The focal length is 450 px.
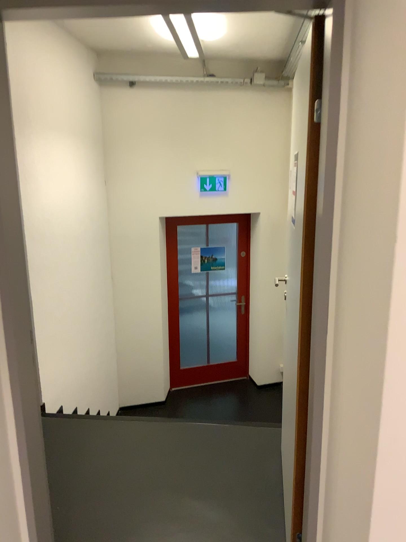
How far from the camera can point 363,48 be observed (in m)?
0.98

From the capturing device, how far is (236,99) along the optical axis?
4570mm

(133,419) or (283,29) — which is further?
(283,29)

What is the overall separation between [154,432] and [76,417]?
54cm

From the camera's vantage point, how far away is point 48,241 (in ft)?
9.84

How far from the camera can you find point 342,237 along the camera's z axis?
45.3 inches

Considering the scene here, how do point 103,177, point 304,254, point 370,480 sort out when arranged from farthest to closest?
point 103,177 > point 304,254 > point 370,480

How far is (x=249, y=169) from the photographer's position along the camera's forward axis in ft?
15.7

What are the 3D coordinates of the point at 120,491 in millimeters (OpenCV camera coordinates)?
(-404, 1119, 2227)

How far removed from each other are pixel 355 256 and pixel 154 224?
370cm

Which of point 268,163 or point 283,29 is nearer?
point 283,29

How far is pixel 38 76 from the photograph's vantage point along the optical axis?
2838 mm

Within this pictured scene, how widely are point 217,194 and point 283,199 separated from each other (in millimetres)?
752

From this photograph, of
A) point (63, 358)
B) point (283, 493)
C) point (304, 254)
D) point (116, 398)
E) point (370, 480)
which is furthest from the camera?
point (116, 398)

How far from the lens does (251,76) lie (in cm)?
452

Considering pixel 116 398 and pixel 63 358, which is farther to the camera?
pixel 116 398

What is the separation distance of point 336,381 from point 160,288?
3.67m

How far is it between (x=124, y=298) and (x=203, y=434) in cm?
224

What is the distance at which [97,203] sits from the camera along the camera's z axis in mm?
4152

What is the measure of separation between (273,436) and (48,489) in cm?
125

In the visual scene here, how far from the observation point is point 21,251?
54.6 inches

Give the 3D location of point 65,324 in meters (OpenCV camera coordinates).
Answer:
(-1.01, 0.43, 3.31)

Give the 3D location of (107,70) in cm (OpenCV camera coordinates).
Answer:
(-87, -180, 416)
